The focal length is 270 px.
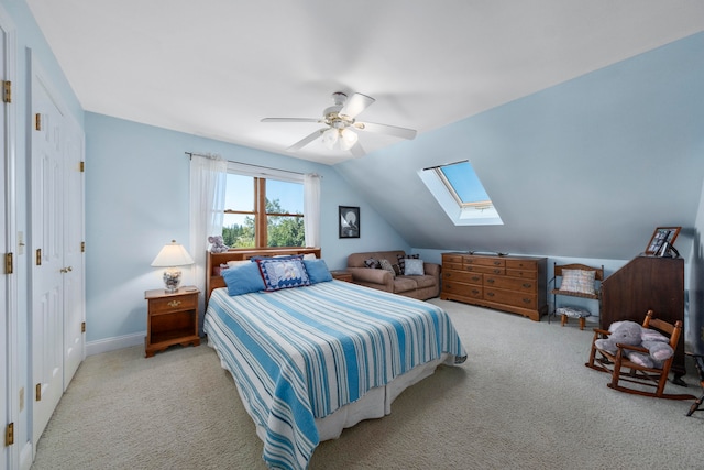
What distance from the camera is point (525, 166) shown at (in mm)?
3125

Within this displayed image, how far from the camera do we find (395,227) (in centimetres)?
583

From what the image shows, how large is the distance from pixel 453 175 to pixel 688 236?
2.64m

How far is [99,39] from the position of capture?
179 cm

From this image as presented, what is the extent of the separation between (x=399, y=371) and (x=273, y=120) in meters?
2.18

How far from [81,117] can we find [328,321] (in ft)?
10.6

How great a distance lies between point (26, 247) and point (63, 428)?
4.07 ft

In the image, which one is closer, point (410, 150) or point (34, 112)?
point (34, 112)

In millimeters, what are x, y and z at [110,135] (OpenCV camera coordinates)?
(-2628, -1078, 2941)

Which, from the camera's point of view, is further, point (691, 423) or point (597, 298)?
point (597, 298)

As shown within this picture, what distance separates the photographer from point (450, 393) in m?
2.17

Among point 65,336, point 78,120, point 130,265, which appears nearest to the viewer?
point 65,336

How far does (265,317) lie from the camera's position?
7.02 feet

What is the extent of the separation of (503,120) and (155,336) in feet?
14.4

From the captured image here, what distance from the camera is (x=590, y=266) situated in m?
3.89

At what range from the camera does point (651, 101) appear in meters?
2.13

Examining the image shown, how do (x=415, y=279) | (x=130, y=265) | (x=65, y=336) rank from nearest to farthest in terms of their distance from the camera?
1. (x=65, y=336)
2. (x=130, y=265)
3. (x=415, y=279)

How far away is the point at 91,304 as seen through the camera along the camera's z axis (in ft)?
9.36

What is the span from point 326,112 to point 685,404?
3480mm

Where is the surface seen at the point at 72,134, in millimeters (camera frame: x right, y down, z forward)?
(-2426, -867, 2342)

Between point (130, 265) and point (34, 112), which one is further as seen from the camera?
point (130, 265)

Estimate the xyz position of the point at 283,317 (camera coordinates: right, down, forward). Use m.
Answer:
(-0.54, 0.65, 2.13)

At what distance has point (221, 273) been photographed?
3.04 metres
